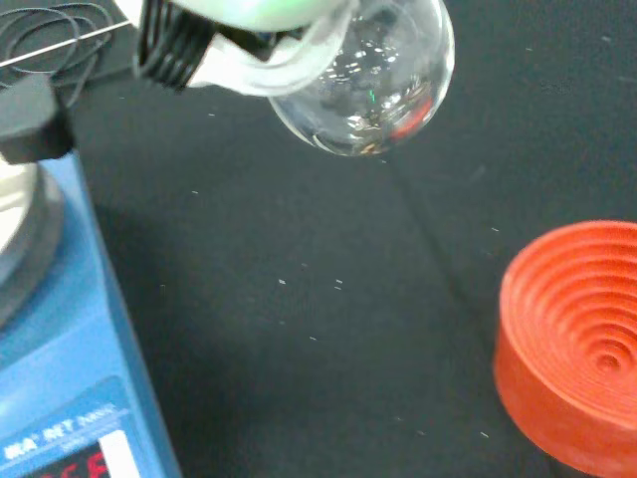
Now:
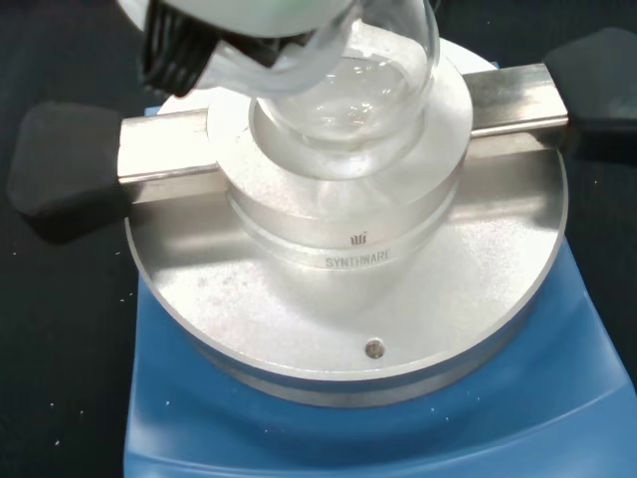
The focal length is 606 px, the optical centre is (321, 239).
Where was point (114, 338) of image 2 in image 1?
out of view
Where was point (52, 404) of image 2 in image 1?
out of view
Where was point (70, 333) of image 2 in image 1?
out of view
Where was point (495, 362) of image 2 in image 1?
[15, 325]
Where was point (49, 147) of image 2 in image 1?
out of view
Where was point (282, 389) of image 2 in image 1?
out of view
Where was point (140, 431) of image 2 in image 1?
out of view
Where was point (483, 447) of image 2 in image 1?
out of view
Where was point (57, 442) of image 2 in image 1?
out of view
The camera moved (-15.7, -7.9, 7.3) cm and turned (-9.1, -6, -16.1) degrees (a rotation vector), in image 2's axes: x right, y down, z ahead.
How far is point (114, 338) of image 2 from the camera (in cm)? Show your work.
Match in image 1: out of view, so can't triangulate
Estimated depth ≈ 26.9 cm
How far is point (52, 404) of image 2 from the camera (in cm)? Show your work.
Match in image 1: out of view, so can't triangulate
Estimated depth ≈ 25.4 cm
